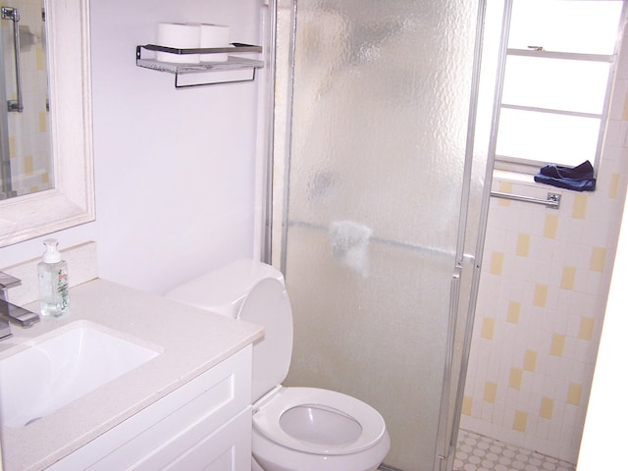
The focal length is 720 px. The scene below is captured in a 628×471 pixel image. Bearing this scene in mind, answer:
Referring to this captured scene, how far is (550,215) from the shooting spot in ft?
9.01

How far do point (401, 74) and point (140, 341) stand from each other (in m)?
1.21

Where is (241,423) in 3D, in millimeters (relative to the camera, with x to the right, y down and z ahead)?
(-187, 488, 1874)

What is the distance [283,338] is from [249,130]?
2.47ft

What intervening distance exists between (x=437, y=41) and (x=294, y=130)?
24.2 inches

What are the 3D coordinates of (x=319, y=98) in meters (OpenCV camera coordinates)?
(0.02, -0.48, 2.51)

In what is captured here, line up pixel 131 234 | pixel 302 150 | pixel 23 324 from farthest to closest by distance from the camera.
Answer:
pixel 302 150 → pixel 131 234 → pixel 23 324

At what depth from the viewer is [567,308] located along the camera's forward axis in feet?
9.20

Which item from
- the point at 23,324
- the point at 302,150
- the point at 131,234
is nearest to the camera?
the point at 23,324

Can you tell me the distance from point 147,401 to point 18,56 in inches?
33.5

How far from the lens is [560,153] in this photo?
2.98 metres

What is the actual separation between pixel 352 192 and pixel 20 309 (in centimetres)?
121

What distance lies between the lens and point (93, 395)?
1.47 metres

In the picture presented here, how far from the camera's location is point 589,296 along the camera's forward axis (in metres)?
2.75

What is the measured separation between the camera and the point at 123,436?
1.46 m

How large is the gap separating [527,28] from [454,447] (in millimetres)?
1672

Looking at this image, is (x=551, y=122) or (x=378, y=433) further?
(x=551, y=122)

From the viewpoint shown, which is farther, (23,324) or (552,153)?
(552,153)

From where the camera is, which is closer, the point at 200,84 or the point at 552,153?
the point at 200,84

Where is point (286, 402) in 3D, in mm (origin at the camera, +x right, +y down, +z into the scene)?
(-92, 552, 2383)

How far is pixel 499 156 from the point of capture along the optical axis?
3.02 m

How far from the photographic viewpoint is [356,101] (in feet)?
7.98

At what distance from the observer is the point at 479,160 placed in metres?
2.28
